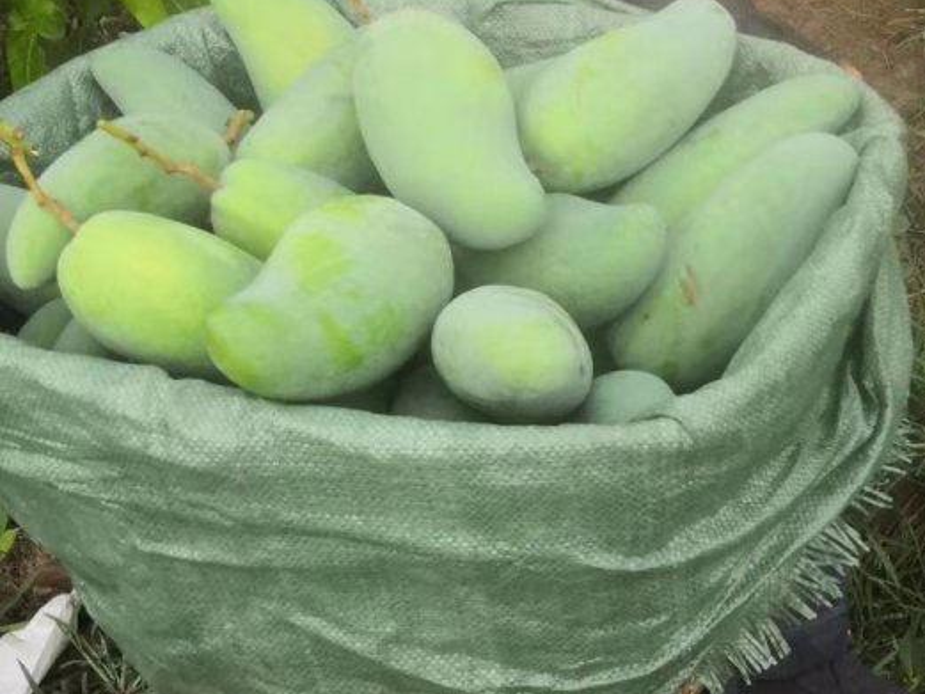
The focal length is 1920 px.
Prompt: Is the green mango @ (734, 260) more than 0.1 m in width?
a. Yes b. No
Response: b. No

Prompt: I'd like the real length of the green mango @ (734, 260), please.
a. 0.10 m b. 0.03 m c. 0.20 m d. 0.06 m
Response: c. 0.20 m

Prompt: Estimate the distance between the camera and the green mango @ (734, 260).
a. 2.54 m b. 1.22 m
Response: b. 1.22 m

